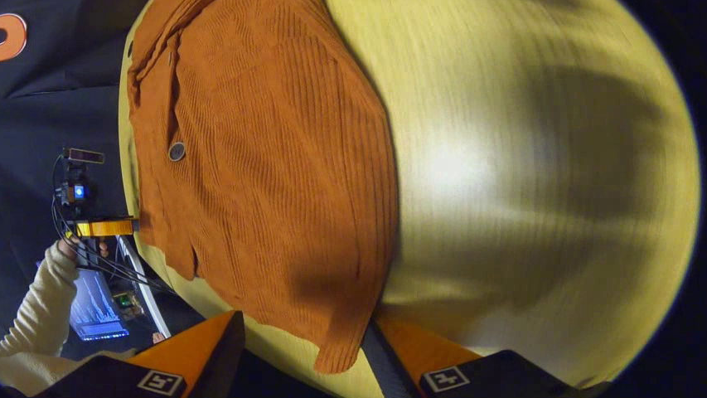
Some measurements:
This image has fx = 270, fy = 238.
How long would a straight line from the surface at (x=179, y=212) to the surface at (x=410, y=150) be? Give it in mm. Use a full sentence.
Taking depth into account, the surface at (x=179, y=212) and the surface at (x=410, y=150) are 258 mm apart.

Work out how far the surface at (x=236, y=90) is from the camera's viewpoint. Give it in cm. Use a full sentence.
Along the camera's viewing axis, the surface at (x=236, y=90) is 15.7 cm out.

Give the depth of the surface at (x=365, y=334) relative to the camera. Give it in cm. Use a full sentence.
In this image, the depth of the surface at (x=365, y=334) is roughly 12.4 cm.

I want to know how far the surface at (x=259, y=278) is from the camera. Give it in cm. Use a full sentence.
The distance between the lens and the surface at (x=259, y=278) is 17.2 cm.

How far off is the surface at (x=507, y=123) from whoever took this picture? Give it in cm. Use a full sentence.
The camera is separated from the surface at (x=507, y=123) by 9.2 cm.

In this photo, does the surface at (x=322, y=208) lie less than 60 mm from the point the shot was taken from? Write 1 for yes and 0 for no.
0

